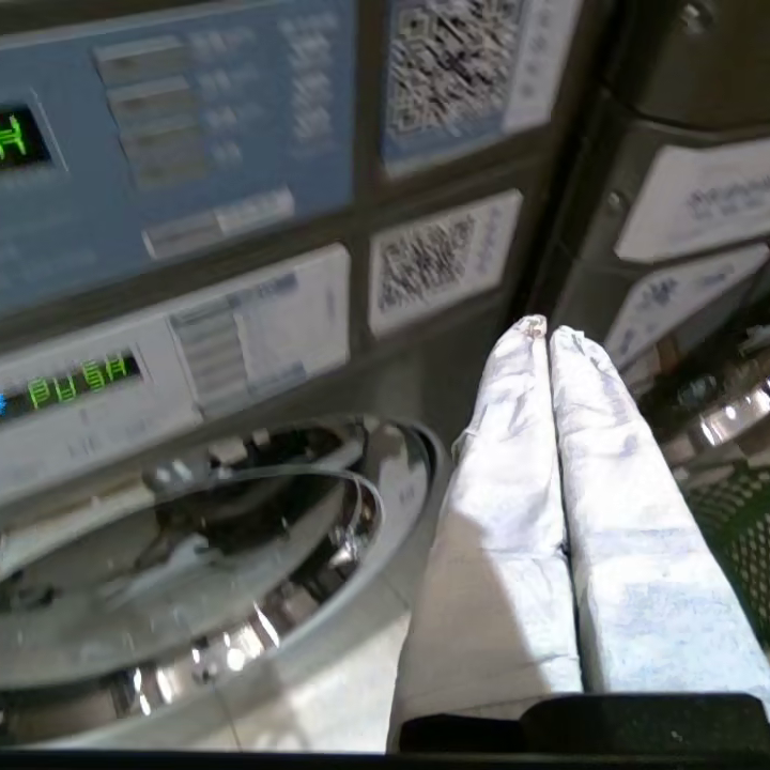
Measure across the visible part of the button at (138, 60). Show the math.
Physical span ~ 3.0 cm
Opposite edges: (97, 68), (189, 52)
Span in the image = sqrt((189 - 97)**2 + (68 - 52)**2) = 93 px
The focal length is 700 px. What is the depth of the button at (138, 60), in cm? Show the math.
Distance from the camera = focal length * physical span / span in the image = 700 * 3.0 / 93 = 22.6 cm
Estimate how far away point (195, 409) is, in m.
0.40
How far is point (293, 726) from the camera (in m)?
1.11
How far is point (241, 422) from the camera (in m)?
0.44
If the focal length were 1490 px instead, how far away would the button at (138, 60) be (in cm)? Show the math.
Distance from the camera = focal length * physical span / span in the image = 1490 * 3.0 / 93 = 48.1 cm
